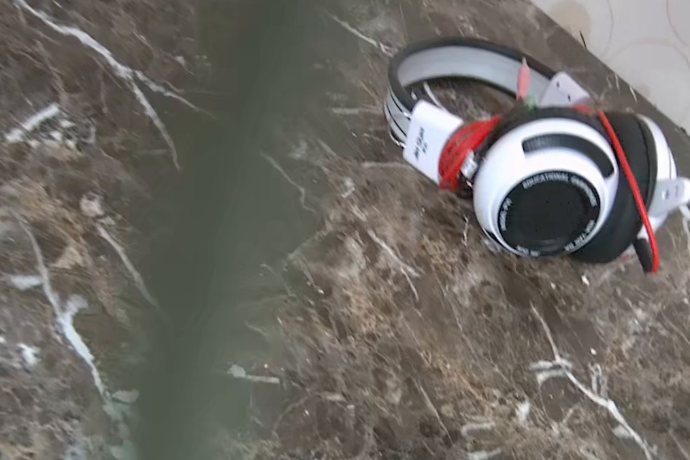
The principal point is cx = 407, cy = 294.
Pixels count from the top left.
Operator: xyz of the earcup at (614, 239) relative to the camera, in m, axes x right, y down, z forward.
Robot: (0.139, -0.037, 0.314)
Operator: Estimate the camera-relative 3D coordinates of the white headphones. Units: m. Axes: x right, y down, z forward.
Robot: (0.102, -0.066, 0.289)
